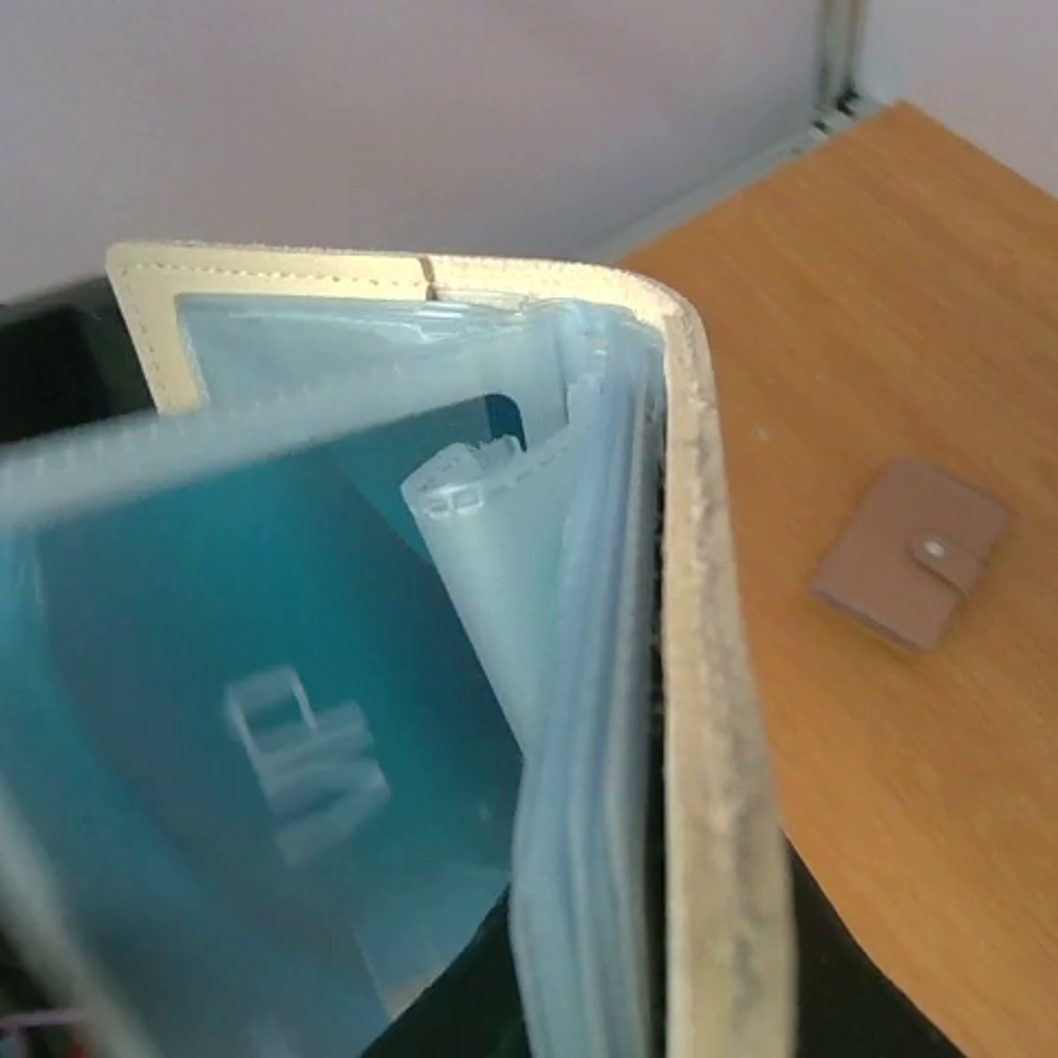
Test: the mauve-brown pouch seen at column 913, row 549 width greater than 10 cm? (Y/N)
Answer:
N
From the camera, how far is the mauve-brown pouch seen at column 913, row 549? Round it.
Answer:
Roughly 50 cm.
